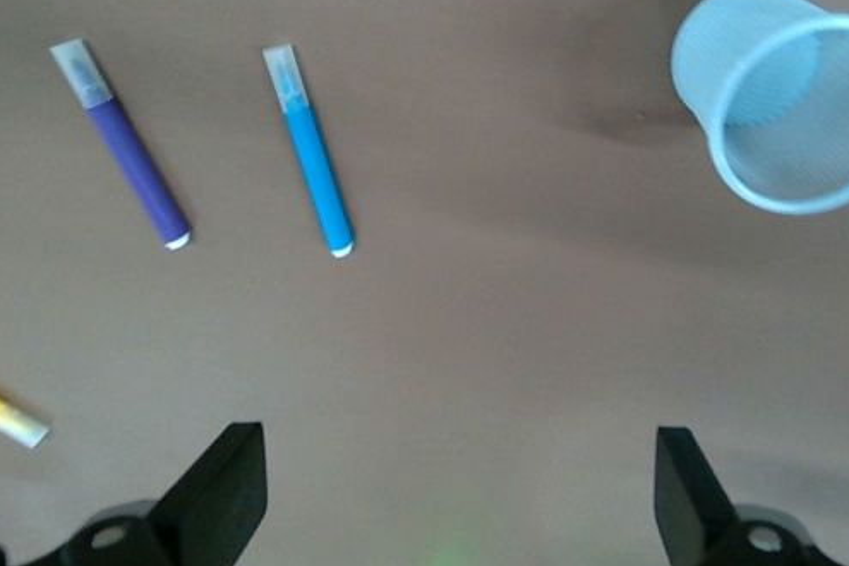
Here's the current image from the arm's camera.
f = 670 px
nearer jaws the blue marker at <307, 139> vs the purple marker at <74, 60>	The blue marker
wrist-cam vertical offset from the tool axis to the blue cup at <806, 96>	9.4 cm up
hand lateral shift for the blue cup at <806, 96>	17.6 cm to the right
